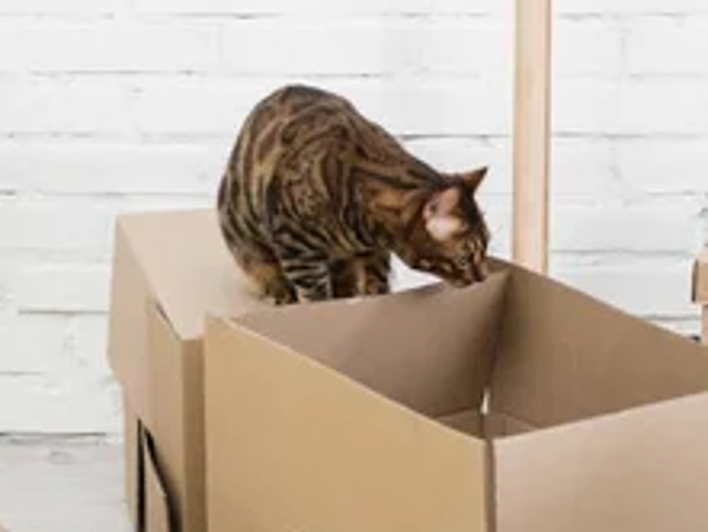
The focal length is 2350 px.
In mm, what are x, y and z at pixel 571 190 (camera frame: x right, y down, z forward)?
(277, -96, 3004)

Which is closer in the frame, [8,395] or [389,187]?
[389,187]

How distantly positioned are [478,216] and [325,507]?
37 cm

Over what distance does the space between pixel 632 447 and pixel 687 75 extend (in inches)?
44.1

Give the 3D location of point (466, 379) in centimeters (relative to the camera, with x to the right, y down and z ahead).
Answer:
(11, 11, 237)

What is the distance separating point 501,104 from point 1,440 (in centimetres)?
79

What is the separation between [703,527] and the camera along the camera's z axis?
198cm

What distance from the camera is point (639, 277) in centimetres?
302

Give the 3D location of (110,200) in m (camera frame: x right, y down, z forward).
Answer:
(-0.31, -0.08, 3.02)

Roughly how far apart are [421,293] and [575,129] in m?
0.75

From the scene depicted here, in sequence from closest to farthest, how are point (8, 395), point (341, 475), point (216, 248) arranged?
1. point (341, 475)
2. point (216, 248)
3. point (8, 395)

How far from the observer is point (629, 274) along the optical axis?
9.92 ft

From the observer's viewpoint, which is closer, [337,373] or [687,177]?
[337,373]

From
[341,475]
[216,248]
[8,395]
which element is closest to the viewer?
[341,475]

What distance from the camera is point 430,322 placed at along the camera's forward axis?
2.31 m

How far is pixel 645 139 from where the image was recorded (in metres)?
2.98

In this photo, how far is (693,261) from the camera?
2961 mm

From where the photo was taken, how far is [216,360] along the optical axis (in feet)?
7.23

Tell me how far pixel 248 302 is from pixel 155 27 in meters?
0.65

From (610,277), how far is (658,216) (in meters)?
0.10

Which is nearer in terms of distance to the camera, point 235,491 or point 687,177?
point 235,491

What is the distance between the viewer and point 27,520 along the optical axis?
9.10 ft

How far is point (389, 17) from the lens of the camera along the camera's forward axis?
295cm
